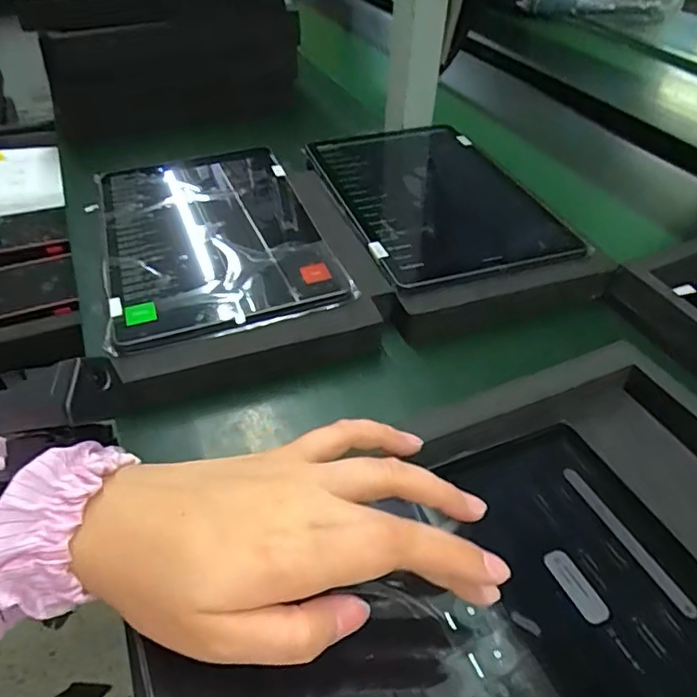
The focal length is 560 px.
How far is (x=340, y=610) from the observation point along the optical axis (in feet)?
0.657

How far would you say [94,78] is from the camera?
685mm

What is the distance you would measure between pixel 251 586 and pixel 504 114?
0.676 meters

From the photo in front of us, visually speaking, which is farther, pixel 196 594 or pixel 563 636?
pixel 563 636

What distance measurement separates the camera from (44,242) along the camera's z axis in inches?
22.44

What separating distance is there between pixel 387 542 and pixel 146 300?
277 millimetres

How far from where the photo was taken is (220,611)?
0.628 ft

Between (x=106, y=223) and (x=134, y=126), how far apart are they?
1.260ft

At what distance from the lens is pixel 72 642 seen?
0.932 m

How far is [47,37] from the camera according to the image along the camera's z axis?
0.594m

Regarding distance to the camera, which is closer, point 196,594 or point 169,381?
point 196,594

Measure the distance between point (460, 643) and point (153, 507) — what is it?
0.141 meters

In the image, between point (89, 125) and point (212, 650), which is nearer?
point (212, 650)

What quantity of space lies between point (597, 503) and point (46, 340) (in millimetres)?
435

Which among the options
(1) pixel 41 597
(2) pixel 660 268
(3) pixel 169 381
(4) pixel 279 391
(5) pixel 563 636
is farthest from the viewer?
(2) pixel 660 268

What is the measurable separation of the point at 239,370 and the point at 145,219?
185mm

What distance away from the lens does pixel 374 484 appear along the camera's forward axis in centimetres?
22.5

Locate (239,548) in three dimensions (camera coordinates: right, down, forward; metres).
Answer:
(-0.038, 0.070, 0.194)

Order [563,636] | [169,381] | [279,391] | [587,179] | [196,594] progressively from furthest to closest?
[587,179]
[279,391]
[169,381]
[563,636]
[196,594]

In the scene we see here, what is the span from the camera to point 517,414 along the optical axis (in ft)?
1.089

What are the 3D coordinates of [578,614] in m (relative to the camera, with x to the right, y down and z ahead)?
(0.104, 0.121, 0.252)

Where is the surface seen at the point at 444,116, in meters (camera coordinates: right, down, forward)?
(0.118, -0.285, 0.683)

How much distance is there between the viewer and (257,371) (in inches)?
15.08
